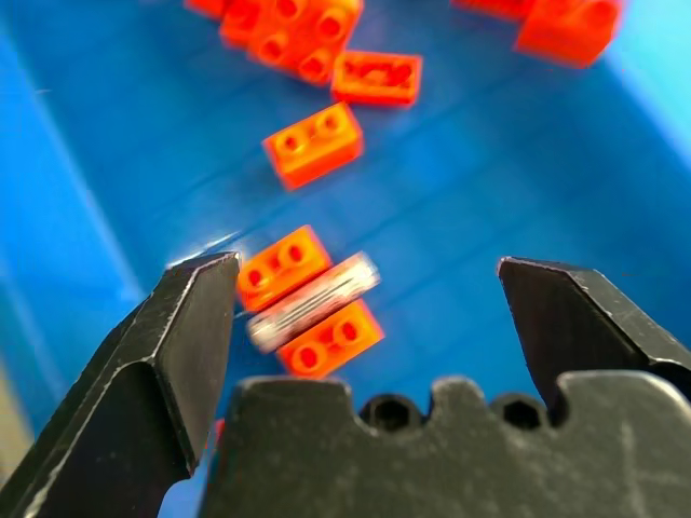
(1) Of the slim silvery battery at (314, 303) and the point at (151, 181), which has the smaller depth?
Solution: the slim silvery battery at (314, 303)
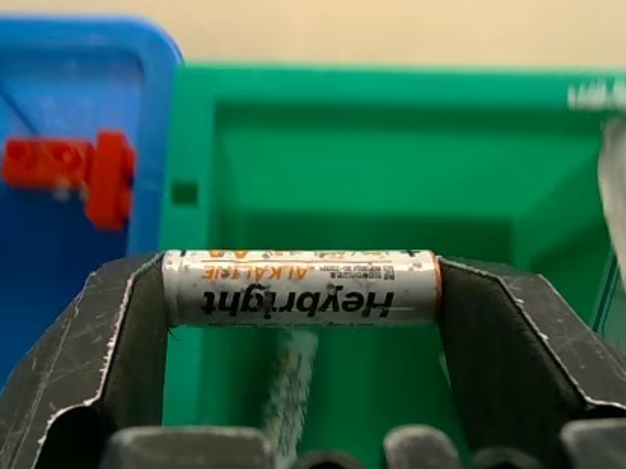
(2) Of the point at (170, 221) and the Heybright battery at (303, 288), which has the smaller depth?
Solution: the Heybright battery at (303, 288)
